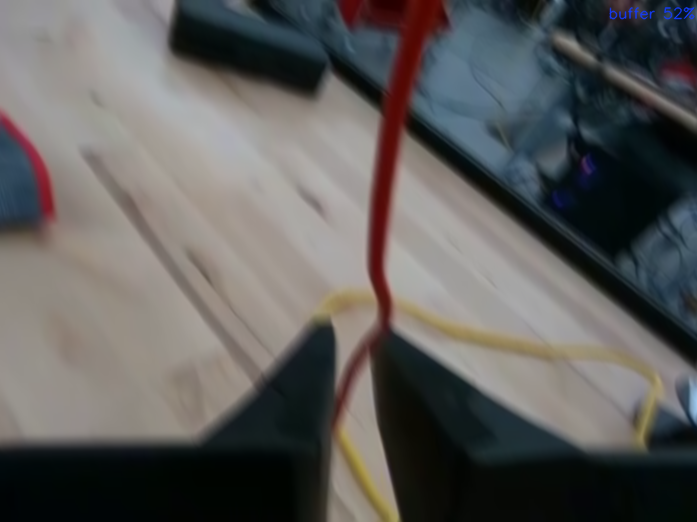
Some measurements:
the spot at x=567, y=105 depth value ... 258.4 cm
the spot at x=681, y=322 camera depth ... 43.4 cm
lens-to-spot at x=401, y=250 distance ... 35.9 cm
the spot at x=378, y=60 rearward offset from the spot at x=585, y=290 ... 310.7 cm
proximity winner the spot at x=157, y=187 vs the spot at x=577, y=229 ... the spot at x=157, y=187
